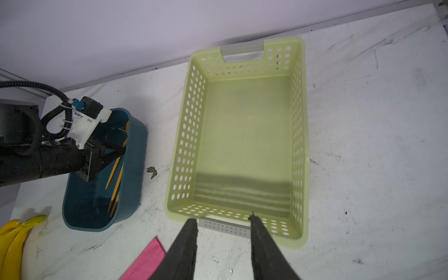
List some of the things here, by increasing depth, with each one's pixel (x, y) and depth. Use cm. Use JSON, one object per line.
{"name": "pink cloth", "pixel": [147, 262], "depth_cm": 32.2}
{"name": "light green plastic basket", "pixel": [241, 149], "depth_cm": 32.2}
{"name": "dark blue plastic bin", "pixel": [85, 205], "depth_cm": 37.9}

